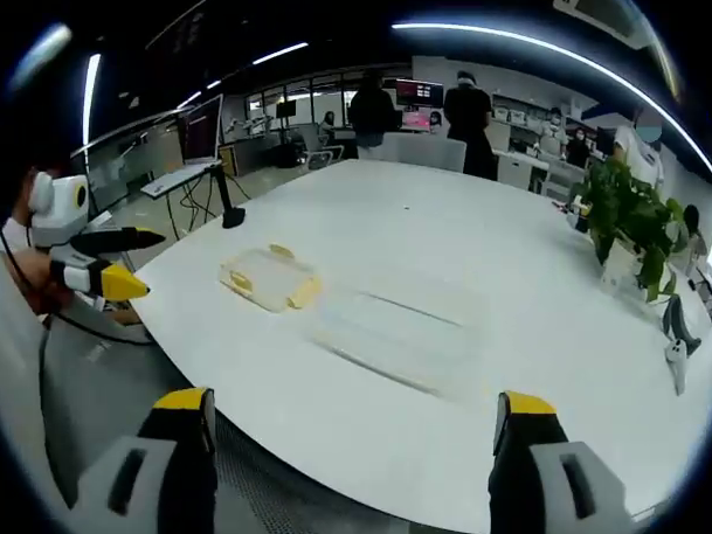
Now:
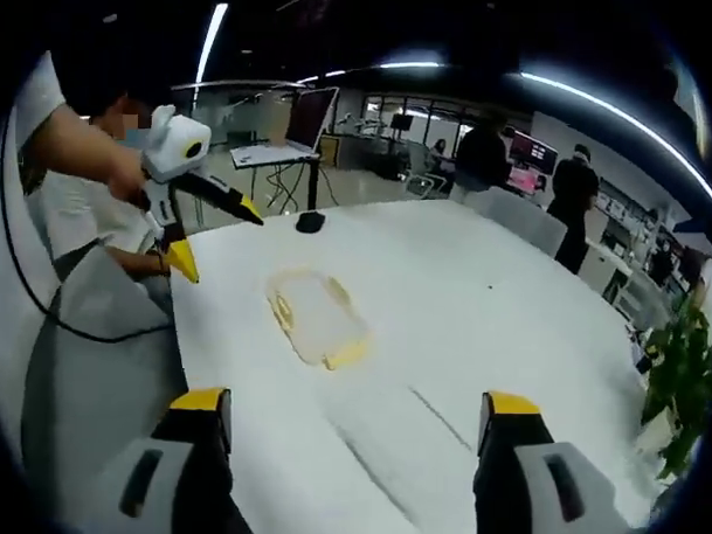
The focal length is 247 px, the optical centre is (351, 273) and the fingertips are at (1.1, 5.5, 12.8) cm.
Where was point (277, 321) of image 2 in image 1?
[236, 294]
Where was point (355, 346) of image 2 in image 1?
[310, 283]
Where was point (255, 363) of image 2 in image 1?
[227, 329]
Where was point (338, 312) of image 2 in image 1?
[286, 267]
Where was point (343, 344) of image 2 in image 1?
[299, 286]
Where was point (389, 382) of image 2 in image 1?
[350, 298]
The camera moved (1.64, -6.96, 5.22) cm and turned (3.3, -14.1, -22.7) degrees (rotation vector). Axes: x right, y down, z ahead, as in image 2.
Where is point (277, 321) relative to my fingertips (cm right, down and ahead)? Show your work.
In image 1: (236, 294)
Lens distortion: too large to triangulate
Depth by eye ≈ 34.3 cm
Right of the camera ≈ -10.8 cm
Down from the camera ≈ 7.0 cm
Offset = (right, down, depth) − fingertips = (-10.8, 7.0, 34.3) − (1.1, 5.5, 12.8) = (-11.9, 1.5, 21.5) cm
Between the fingers? no
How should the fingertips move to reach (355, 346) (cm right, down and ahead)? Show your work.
In image 1: (310, 283)
Lens distortion: small
With the camera's turn undone = (310, 283) rotated by (-3.3, 14.1, 22.7) degrees = (366, 292)
Disparity in y = 292 − 346 = -54 px
Pixels from centre = 292 − 273 = 19 px
Depth = (focal length × move down − pixels from centre × move ahead) ÷ disparity = (247 × (-6.96) − 19 × 5.22) ÷ (-54) = (-1719.12 − 99.18) ÷ (-54) = -1818.3 ÷ (-54) = 33.7 cm
Right of the camera ≈ 0.6 cm
Down from the camera ≈ 10.2 cm
Offset = (right, down, depth) − fingertips = (0.6, 10.2, 33.7) − (1.1, 5.5, 12.8) = (-0.5, 4.7, 20.9) cm
Between the fingers? no
